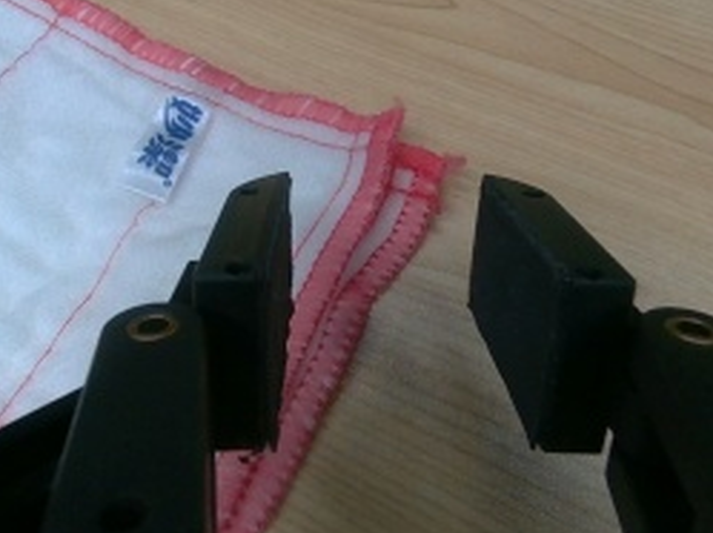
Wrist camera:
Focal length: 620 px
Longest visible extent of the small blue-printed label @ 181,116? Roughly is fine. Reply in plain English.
Around 0.03 m, longest side.
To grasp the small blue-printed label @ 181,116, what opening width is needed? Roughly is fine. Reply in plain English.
roughly 0.01 m
